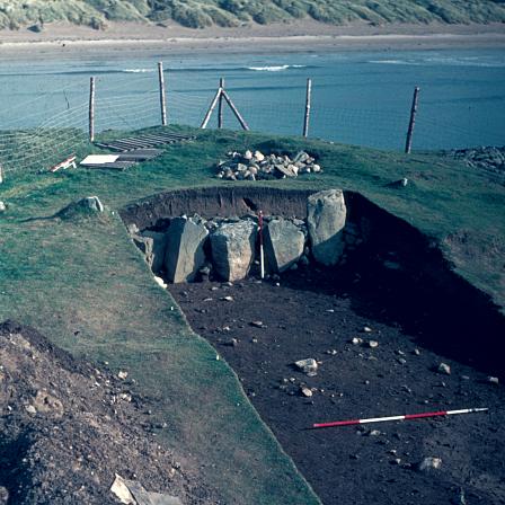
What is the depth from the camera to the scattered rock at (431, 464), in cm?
1029.7
